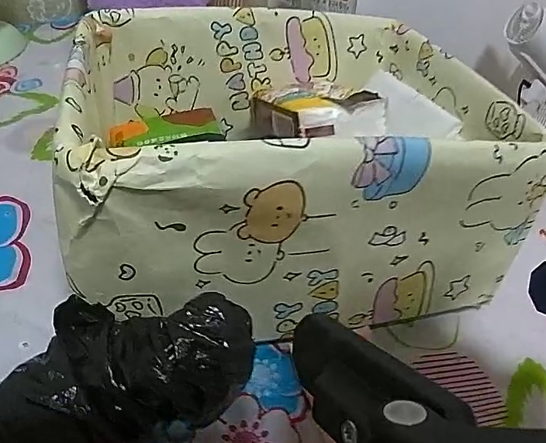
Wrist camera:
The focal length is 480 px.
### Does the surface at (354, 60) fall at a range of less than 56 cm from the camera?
Yes

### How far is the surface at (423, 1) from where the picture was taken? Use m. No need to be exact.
0.72

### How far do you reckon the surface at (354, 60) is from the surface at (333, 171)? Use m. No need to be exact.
0.17

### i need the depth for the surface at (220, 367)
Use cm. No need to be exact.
14

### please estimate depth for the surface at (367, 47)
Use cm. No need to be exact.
28

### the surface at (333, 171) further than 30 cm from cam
No

